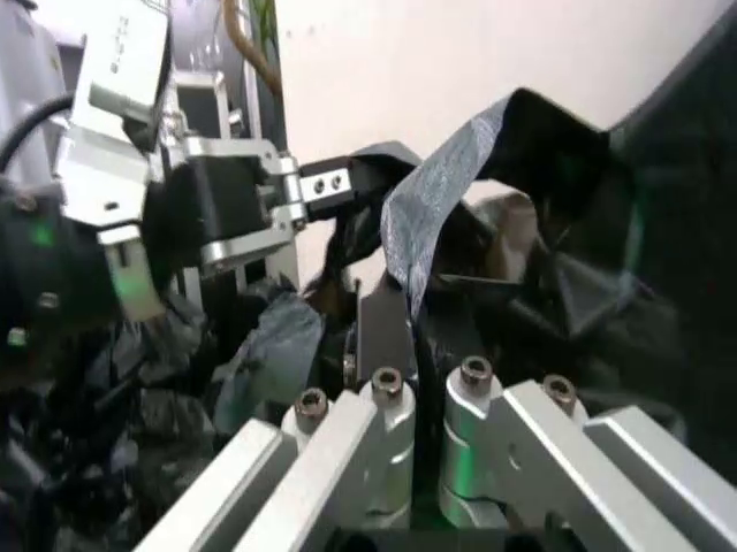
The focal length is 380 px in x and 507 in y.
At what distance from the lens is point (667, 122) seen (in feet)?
1.13

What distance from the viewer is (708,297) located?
0.34 meters

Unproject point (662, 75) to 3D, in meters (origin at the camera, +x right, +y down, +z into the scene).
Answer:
(0.300, -0.156, 0.370)

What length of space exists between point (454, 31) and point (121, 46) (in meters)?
0.46

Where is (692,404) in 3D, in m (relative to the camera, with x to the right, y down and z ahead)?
(0.323, 0.090, 0.363)

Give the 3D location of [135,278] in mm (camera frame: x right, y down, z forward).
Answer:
(-99, -1, 161)

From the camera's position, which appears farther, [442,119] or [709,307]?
[442,119]

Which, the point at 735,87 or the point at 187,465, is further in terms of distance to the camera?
the point at 187,465

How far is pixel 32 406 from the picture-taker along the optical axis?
26.41 inches

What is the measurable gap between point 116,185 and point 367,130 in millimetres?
536

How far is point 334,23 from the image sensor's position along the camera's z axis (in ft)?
2.21

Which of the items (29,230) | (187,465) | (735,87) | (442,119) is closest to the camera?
(29,230)

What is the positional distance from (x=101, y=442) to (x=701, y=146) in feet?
3.10

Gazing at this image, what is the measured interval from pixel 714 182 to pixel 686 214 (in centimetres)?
2.7

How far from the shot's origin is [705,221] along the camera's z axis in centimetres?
33.8

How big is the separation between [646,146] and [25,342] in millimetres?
474

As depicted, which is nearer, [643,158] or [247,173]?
[247,173]

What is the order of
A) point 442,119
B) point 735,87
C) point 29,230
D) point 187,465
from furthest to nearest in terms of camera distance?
1. point 187,465
2. point 442,119
3. point 735,87
4. point 29,230

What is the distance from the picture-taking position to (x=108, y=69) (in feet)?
0.53

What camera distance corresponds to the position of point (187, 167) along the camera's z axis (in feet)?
0.54

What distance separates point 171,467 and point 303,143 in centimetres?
55.0

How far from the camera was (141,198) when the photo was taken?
15.7 centimetres

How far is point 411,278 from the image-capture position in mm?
119
